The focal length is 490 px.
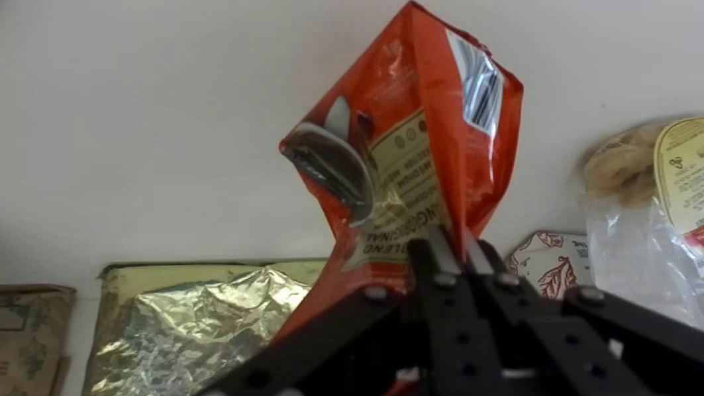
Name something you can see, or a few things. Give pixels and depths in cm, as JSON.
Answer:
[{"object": "pouch", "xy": [193, 342], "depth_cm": 37.8}, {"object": "worktop", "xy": [130, 113], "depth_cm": 29.0}, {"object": "orange packet", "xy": [407, 149], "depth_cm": 16.5}]

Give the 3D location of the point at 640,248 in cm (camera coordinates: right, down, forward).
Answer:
(18.3, 3.2, 30.7)

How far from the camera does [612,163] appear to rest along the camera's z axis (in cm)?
31.5

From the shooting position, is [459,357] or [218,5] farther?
[218,5]

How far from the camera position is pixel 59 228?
364 millimetres

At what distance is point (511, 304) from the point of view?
11.9 cm

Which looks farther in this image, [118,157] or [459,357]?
[118,157]

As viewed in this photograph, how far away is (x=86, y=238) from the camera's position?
377 millimetres

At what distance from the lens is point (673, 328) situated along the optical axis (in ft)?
0.357

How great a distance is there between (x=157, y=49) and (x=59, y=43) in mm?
48

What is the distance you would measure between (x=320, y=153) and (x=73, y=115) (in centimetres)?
18.8

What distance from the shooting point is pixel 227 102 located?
290mm

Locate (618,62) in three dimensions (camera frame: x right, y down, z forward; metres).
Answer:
(0.156, -0.079, 0.285)

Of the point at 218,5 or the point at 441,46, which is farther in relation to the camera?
the point at 218,5

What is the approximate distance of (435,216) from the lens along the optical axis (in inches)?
6.32

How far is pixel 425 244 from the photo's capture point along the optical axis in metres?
0.160

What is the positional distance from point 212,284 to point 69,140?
0.154 meters

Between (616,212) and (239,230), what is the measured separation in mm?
272
